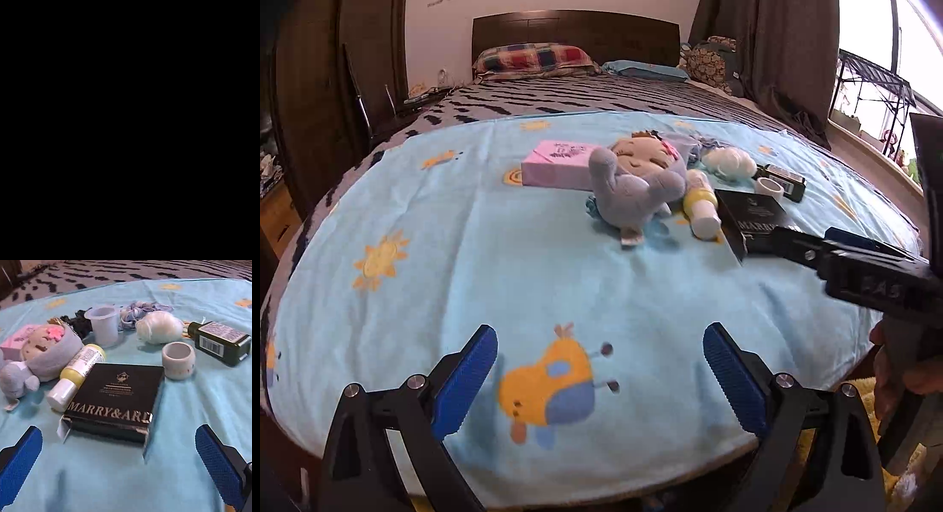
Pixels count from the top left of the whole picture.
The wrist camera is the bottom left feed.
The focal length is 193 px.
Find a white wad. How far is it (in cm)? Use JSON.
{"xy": [159, 327], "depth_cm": 20.9}
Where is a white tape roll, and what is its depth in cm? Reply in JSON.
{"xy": [178, 360], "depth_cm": 17.1}
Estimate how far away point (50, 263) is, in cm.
151.9
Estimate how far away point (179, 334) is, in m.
0.21
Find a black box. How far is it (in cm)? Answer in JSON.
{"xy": [118, 394], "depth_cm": 15.5}
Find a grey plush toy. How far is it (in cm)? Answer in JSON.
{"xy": [42, 357], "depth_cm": 19.2}
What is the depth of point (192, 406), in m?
0.15
